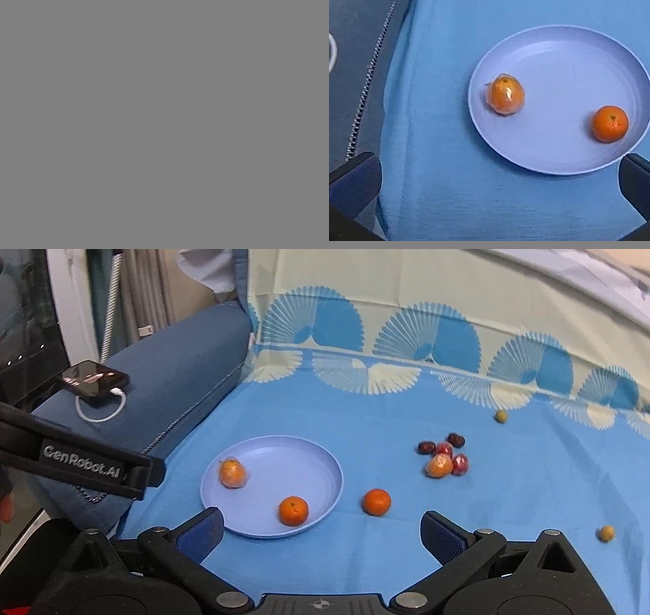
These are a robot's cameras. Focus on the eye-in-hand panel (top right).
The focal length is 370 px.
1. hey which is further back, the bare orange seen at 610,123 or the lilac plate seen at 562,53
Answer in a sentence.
Seen from the camera, of the bare orange seen at 610,123 and the lilac plate seen at 562,53 the further one is the lilac plate.
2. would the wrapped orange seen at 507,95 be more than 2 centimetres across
yep
